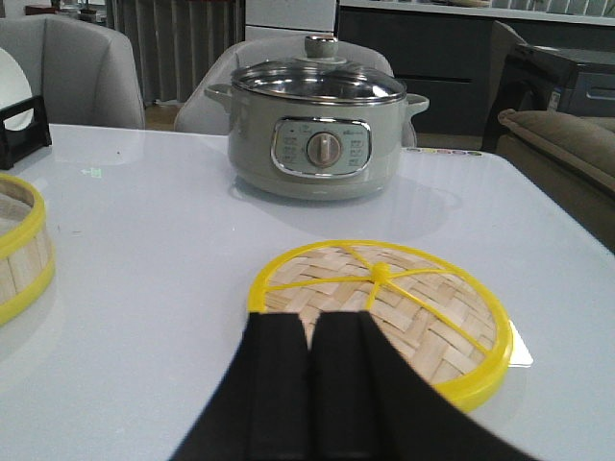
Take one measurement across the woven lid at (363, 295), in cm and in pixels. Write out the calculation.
Physical size ~ 21.7 cm
Edge pixels: (277, 257), (509, 359)
Apparent size = sqrt((509 - 277)**2 + (359 - 257)**2) = 253 px
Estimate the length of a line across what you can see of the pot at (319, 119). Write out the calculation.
Physical size ~ 25.8 cm
Edge pixels: (232, 72), (391, 175)
Apparent size = sqrt((391 - 232)**2 + (175 - 72)**2) = 189 px
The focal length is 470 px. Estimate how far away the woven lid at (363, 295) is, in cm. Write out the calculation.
Depth = focal length * physical size / apparent size = 470 * 21.7 / 253 = 40.3 cm
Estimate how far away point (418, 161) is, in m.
0.827
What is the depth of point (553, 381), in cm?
36.8
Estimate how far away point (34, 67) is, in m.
0.993
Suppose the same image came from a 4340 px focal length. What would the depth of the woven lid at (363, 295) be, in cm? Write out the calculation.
Depth = focal length * physical size / apparent size = 4340 * 21.7 / 253 = 372.2 cm
